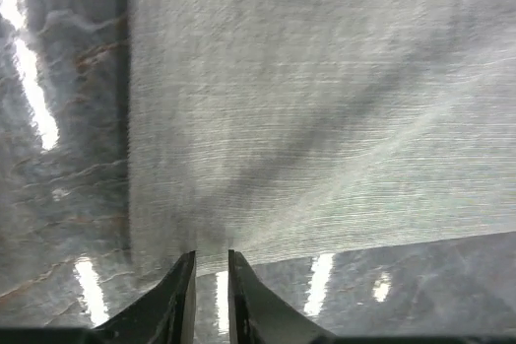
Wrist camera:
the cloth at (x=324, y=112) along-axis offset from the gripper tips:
0.030 m
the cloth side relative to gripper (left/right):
right
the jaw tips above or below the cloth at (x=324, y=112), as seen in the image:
below
